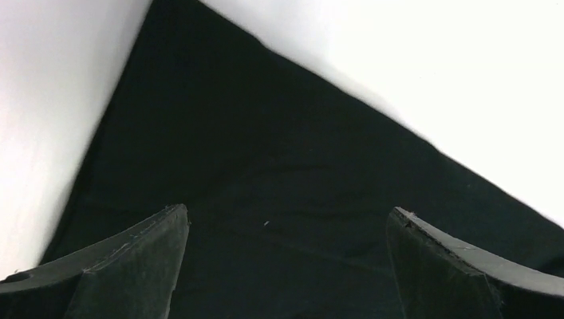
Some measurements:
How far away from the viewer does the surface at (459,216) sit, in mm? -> Looks like 342 mm.
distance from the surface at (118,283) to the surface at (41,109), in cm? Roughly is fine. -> I get 14 cm.
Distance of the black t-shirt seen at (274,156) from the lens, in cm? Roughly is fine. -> Somewhere near 25 cm.
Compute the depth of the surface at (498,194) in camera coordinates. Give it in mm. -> 356 mm from the camera.
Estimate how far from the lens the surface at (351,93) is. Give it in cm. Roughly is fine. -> Looks like 25 cm.
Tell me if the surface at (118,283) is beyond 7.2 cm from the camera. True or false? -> true
